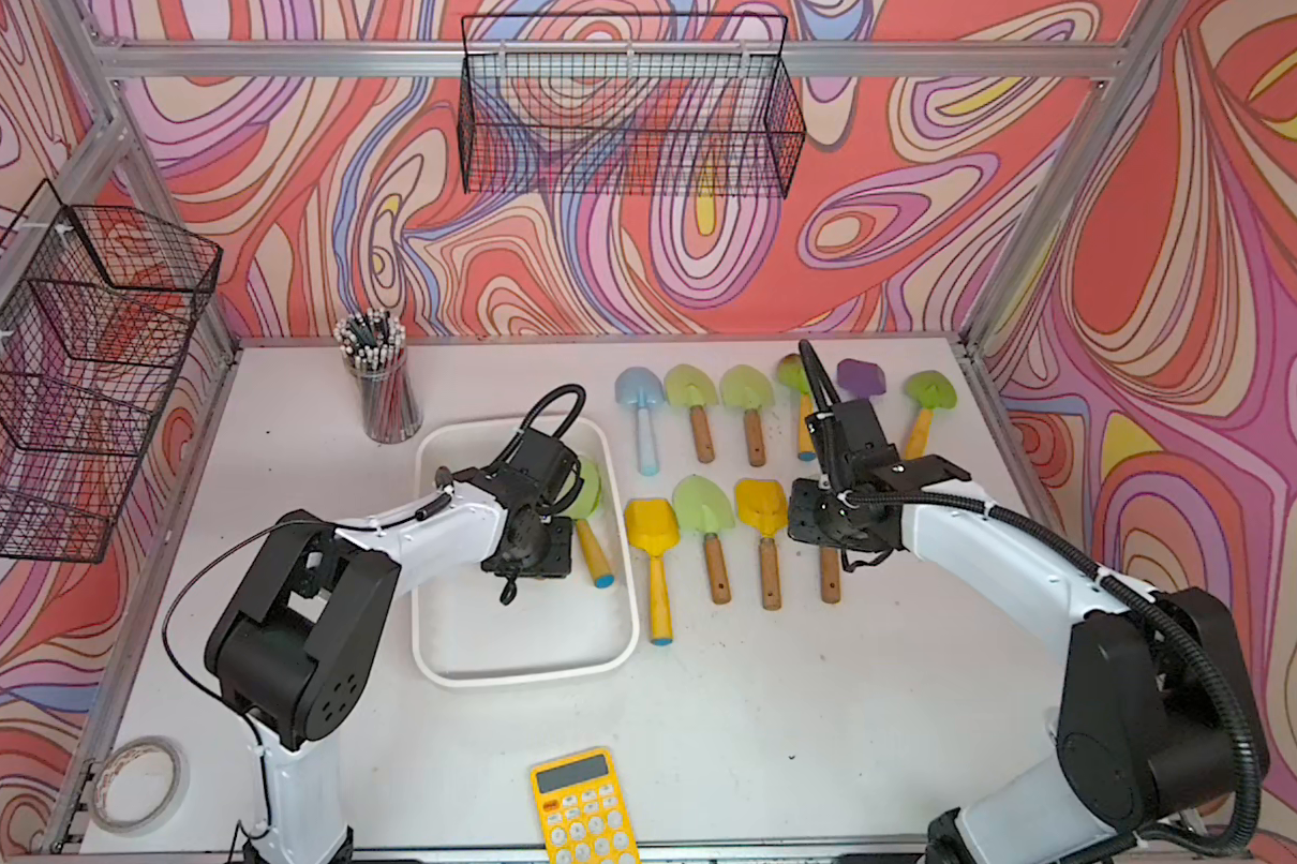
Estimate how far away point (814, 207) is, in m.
1.097
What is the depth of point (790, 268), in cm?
117.0
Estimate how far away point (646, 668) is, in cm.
90.1
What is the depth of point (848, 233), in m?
1.127
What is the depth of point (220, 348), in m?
1.239
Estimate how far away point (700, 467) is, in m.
1.077
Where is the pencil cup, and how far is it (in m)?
(372, 343), 0.975 m
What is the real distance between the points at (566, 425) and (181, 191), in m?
0.623
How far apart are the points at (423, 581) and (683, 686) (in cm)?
41.5
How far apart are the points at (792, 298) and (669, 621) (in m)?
0.569
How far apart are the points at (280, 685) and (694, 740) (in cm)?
50.9
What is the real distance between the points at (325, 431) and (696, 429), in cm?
52.2
